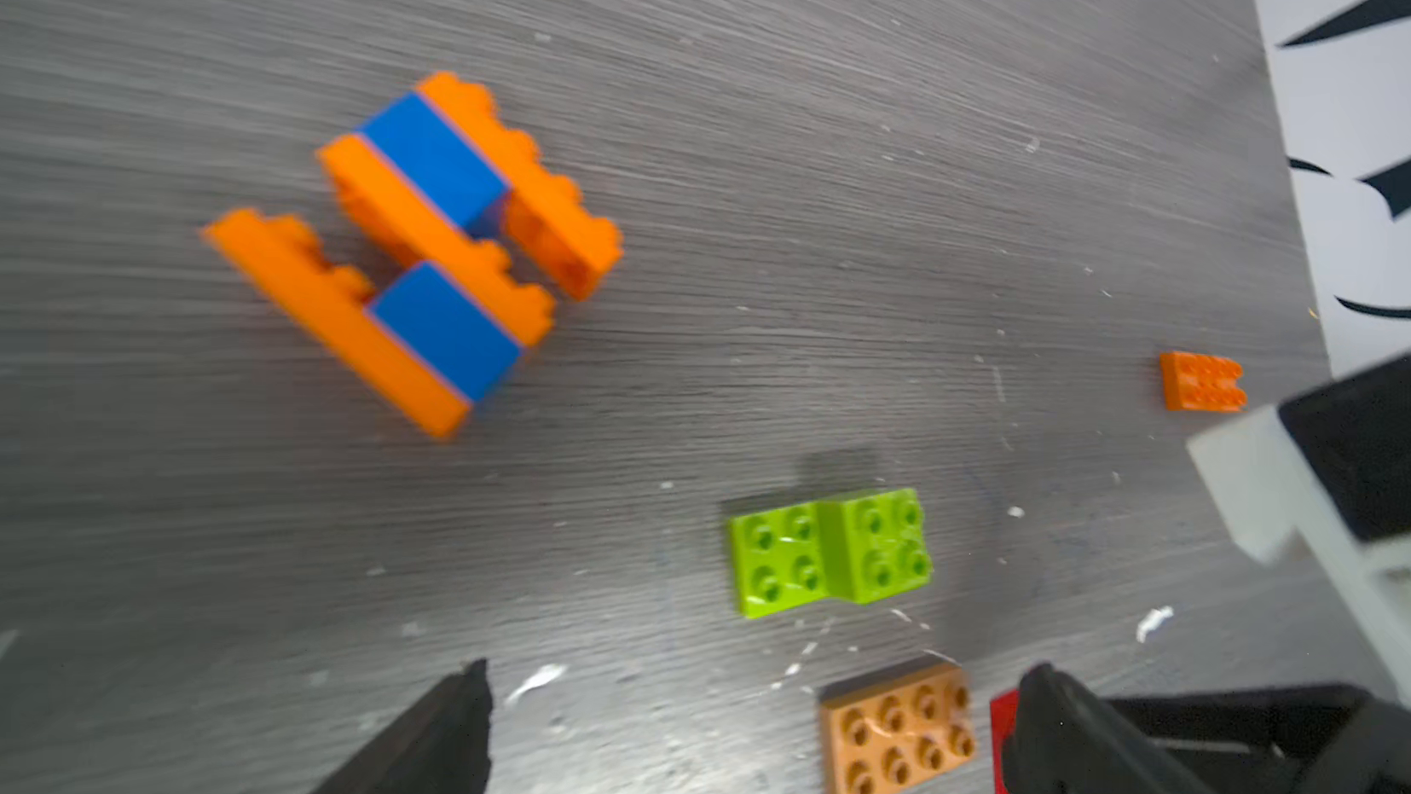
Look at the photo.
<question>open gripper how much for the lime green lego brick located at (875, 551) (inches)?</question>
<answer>1.4</answer>
